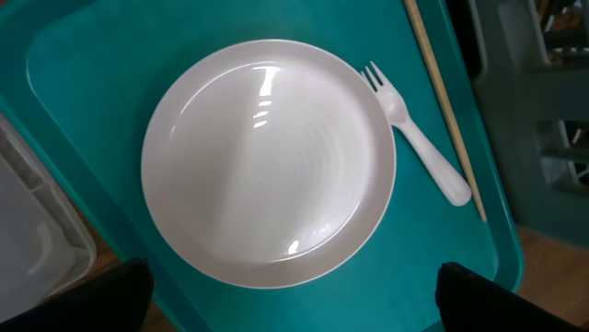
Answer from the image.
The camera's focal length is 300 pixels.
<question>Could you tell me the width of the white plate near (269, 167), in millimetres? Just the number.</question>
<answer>184</answer>
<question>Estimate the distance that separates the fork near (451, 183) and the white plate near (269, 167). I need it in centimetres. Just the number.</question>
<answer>16.1</answer>
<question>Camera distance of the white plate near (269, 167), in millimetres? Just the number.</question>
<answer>235</answer>
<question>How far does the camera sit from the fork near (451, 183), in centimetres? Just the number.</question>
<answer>26.3</answer>
